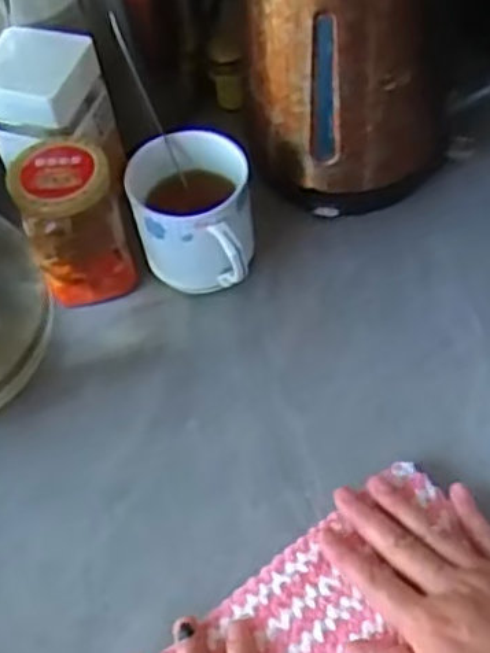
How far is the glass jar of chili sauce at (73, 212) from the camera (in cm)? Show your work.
Edge pixels: (49, 139), (93, 304)
Real size ≈ 11.6 cm
Size in pixels = sqrt((93 - 49)^2 + (304 - 139)^2) = 171 px
Focal length ≈ 870 px
Depth = focal length * real size / size in pixels = 870 * 11.6 / 171 = 59.0 cm
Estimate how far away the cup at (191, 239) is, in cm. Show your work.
Edge pixels: (188, 128), (188, 293)
Real size ≈ 11.2 cm
Size in pixels = 293 - 128 = 165 px
Depth = focal length * real size / size in pixels = 870 * 11.2 / 165 = 59.1 cm
